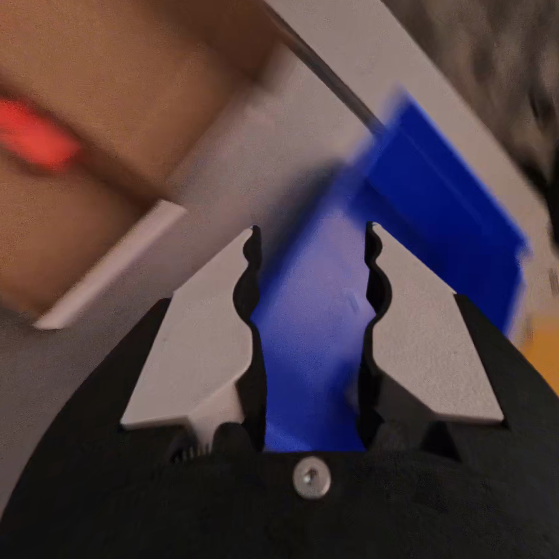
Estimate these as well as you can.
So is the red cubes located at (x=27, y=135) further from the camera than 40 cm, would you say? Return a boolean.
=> False
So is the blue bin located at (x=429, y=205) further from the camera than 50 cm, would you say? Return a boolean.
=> False
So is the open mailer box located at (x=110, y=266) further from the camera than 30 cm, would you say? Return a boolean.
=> False
